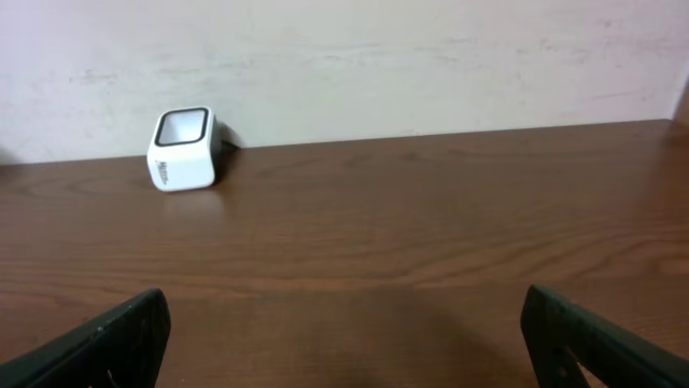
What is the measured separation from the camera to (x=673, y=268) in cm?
30.6

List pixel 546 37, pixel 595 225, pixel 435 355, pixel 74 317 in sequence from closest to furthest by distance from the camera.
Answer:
pixel 435 355 → pixel 74 317 → pixel 595 225 → pixel 546 37

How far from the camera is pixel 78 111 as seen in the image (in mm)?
584

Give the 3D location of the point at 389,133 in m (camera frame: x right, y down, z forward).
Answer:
(0.081, -0.101, 0.595)

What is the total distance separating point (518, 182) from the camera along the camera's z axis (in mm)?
445

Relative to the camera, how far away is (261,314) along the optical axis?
0.989ft

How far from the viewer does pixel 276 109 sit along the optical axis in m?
0.58

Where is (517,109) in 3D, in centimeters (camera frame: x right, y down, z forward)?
(28.9, -13.6, 57.0)

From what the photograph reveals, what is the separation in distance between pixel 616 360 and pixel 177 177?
19.95 inches

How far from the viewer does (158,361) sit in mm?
87

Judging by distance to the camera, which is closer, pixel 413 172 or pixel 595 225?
pixel 595 225

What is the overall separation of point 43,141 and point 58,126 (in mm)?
49

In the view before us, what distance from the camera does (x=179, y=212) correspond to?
1.485ft

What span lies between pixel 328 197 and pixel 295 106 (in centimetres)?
19.9

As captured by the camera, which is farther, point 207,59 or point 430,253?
point 207,59

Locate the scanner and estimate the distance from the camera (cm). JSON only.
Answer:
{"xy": [183, 135], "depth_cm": 50.4}

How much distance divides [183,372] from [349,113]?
0.43 metres

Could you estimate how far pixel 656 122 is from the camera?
1.856 feet
